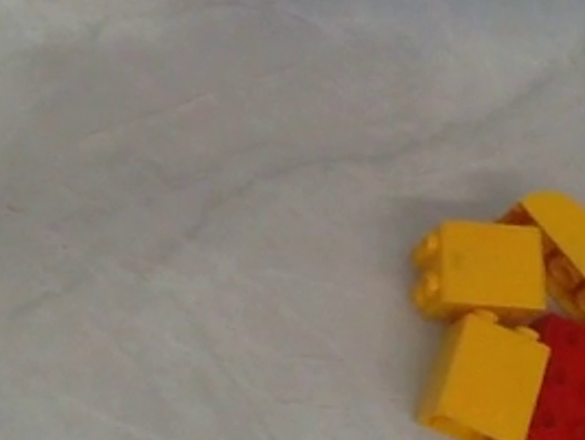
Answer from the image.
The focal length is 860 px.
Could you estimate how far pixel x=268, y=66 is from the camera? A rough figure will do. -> 38 cm.
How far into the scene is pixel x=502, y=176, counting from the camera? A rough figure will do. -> 37 cm.
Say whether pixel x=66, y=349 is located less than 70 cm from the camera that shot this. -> Yes.
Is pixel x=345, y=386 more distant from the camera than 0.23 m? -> Yes.
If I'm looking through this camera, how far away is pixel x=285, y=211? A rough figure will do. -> 36 cm.
